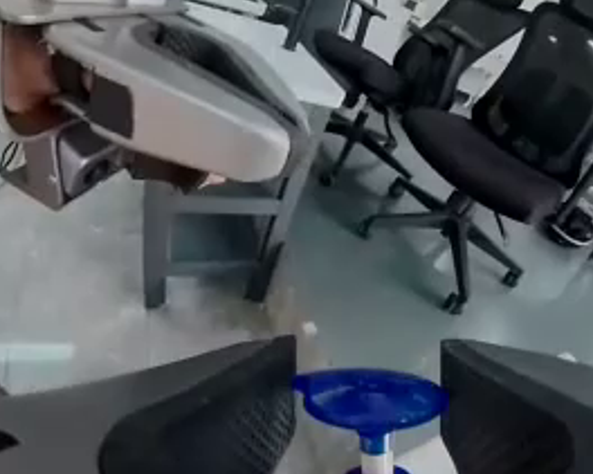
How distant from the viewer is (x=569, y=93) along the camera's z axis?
2.924 feet

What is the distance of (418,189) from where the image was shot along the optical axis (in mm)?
1386

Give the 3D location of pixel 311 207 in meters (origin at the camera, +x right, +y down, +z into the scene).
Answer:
(0.054, -0.110, 1.296)

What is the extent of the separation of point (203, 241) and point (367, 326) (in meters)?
0.581

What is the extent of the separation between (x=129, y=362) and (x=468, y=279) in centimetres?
106.8

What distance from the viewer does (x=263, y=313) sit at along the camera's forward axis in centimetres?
122.9

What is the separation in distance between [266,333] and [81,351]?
0.571 m

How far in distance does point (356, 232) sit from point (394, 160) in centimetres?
50.3

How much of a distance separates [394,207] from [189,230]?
0.854 metres

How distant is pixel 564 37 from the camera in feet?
2.820

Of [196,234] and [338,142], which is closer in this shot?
[196,234]

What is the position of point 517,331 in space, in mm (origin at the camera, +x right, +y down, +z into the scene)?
(777, 373, 1068)

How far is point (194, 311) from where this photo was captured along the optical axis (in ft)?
3.813

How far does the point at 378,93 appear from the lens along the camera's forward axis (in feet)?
4.018

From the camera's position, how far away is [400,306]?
1.036m

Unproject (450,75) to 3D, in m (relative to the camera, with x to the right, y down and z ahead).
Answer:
(0.554, -0.586, 1.056)

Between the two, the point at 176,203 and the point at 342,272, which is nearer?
the point at 176,203

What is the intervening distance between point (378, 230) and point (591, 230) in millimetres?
1519

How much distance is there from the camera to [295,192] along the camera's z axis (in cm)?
96.3

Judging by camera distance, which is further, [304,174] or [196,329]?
[196,329]

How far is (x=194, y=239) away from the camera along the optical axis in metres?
1.124
